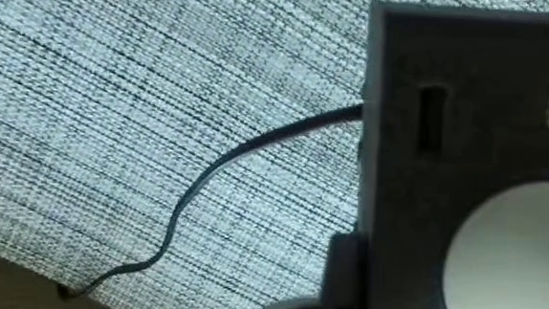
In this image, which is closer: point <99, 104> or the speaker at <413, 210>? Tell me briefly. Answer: For point <99, 104> versus the speaker at <413, 210>, closer to the camera is the speaker at <413, 210>.
